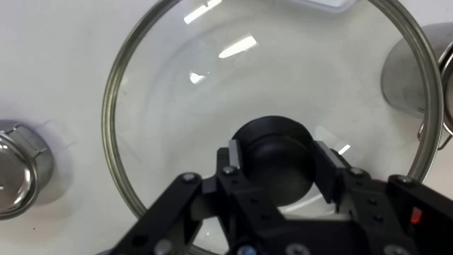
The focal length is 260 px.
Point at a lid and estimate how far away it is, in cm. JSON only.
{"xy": [225, 62], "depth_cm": 26.5}
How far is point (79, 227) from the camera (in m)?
0.314
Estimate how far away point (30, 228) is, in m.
0.310
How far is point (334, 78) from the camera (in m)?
0.278
